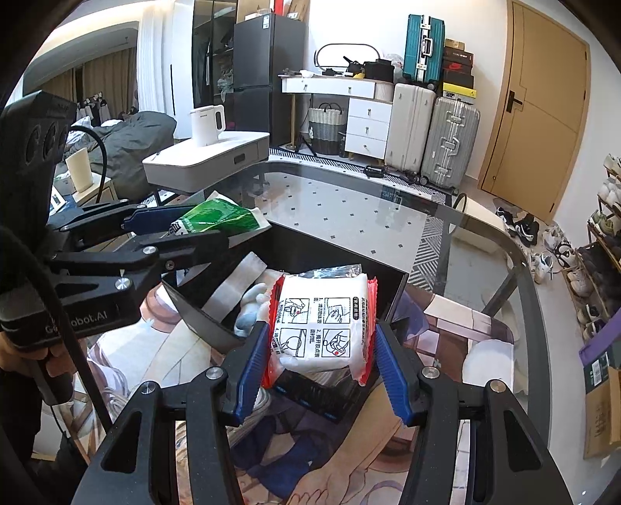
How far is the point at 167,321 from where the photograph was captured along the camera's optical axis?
0.22 m

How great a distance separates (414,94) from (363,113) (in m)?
0.44

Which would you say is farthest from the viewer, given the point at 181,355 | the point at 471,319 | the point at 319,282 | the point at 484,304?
the point at 484,304

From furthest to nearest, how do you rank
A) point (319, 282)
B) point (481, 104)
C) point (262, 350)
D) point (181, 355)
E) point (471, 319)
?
point (481, 104)
point (471, 319)
point (181, 355)
point (319, 282)
point (262, 350)

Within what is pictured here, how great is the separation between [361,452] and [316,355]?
122 millimetres

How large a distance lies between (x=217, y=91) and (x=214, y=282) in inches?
111.02

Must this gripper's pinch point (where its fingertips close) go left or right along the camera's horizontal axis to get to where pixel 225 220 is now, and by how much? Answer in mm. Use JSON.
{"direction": "left", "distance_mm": 60}

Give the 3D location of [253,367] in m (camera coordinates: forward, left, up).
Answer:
(0.087, 0.027, -0.039)

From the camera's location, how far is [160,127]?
1.25 m

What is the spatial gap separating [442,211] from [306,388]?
469 millimetres

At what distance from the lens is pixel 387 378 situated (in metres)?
0.09

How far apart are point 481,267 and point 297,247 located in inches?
12.03

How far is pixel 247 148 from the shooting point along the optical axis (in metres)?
1.09

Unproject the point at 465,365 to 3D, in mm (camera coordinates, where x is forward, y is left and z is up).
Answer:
(205, -151, -102)

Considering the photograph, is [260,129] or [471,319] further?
[260,129]

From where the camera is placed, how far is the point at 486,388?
61 mm

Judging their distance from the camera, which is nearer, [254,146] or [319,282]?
[319,282]

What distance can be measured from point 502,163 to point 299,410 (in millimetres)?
2415

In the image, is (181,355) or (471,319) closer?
(181,355)

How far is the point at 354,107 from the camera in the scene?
1.54 metres

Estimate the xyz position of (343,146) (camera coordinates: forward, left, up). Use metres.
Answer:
(1.872, -0.182, 1.063)

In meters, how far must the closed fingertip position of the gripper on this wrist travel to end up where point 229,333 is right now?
0.06

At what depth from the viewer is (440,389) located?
65 mm

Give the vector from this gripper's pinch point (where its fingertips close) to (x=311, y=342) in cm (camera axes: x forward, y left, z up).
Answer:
(-2.3, 0.6, 0.3)

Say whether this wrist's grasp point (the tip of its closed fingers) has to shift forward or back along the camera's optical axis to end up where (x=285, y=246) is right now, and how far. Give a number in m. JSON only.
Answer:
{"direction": "forward", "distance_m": 0.109}

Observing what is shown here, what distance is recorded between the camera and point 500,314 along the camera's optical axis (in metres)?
0.26

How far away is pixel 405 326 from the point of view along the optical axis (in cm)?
16.9
